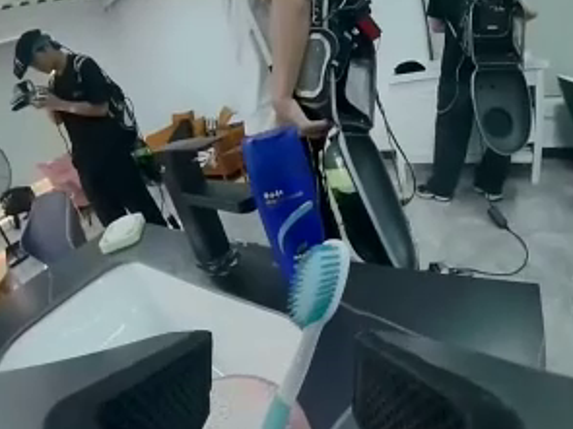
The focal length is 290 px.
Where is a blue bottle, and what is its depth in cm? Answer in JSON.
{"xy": [288, 197], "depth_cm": 25.6}
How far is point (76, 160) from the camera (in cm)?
161.6
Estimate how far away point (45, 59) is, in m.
1.29
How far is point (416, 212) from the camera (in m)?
1.69
